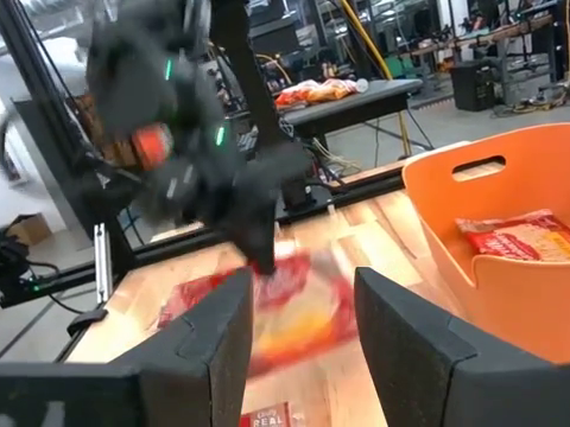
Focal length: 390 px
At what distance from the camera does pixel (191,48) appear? Pixel (191,48) sits about 0.306 metres away.
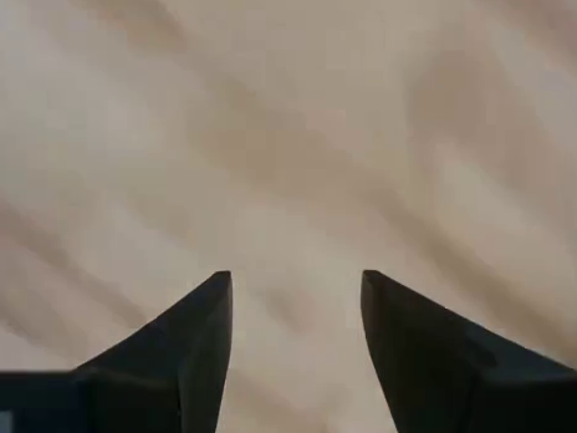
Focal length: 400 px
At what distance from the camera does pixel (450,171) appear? Pixel (450,171) sits about 0.230 metres away.
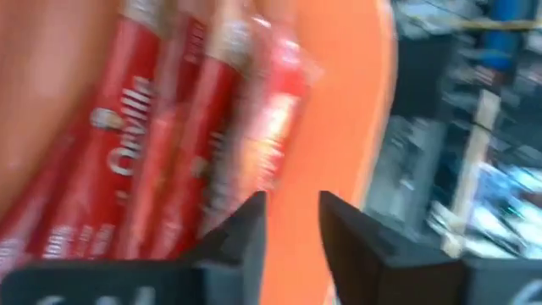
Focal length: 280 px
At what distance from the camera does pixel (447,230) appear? Pixel (447,230) sits about 2.253 metres away.
